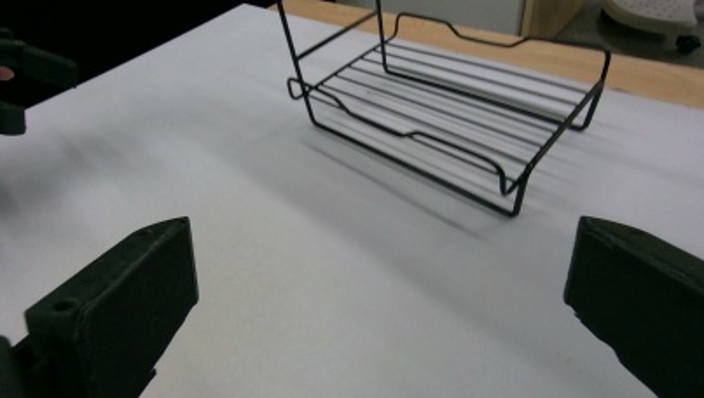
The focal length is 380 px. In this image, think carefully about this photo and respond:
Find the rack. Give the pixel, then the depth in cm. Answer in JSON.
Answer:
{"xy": [451, 107], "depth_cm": 33.9}

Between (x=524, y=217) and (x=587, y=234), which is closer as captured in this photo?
(x=587, y=234)

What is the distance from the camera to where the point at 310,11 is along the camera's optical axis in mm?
618

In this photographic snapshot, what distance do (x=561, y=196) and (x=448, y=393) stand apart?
15.1 cm

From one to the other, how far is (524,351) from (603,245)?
13.2 cm

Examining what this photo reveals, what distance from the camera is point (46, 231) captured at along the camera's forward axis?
309mm

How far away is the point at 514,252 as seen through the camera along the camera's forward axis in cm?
22.9

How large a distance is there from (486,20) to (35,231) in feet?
4.921

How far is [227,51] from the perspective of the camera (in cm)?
50.7

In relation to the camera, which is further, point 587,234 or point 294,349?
point 294,349

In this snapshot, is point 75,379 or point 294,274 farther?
point 294,274

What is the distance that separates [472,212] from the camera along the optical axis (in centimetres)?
25.5

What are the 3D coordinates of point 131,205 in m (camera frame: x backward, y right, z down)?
(-0.316, -0.186, 0.005)

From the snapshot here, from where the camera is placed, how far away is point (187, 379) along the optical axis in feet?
0.671

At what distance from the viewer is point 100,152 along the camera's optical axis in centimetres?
38.2

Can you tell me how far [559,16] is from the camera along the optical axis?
1.526 metres

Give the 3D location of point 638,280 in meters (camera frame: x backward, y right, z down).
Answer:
(-0.073, 0.055, 0.015)

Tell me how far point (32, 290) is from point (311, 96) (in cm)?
28.1
